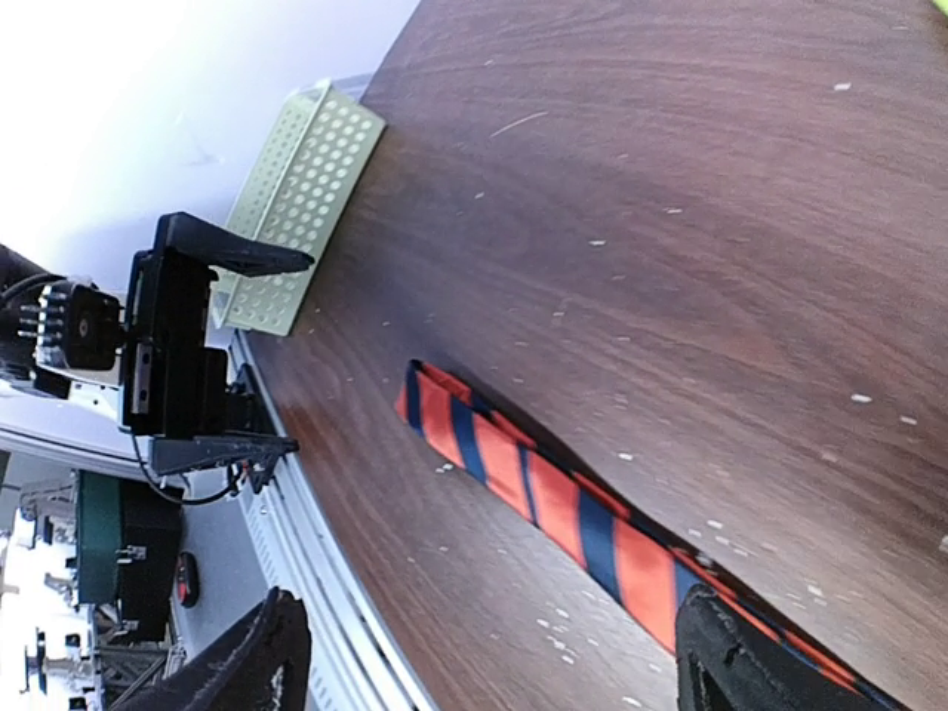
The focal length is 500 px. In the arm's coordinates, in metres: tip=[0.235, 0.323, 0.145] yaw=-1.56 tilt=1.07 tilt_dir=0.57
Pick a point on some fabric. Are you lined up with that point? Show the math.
Fabric: pixel (646, 566)
Where the gripper would land if lowered straight down: (713, 576)
Error right in the image ≈ -0.024 m
Error up in the image ≈ 0.007 m
Image right, in the arm's axes = (cos(yaw), sin(yaw)) = (cos(-1.56), sin(-1.56)) = (0.011, -1.000)
Image up, in the arm's axes = (-sin(yaw), cos(yaw)) = (1.000, 0.011)
Move = error right * image right + error up * image up = -0.024 * (0.011, -1.000) + 0.007 * (1.000, 0.011) = (0.007, 0.024) m
New position = tip + move = (0.235, 0.323) + (0.007, 0.024) = (0.242, 0.347) m
Distance to move = sqrt(0.007^2 + 0.024^2) = 0.025 m
Lined up (within 0.02 m)? 0.025 >= 0.02, so no
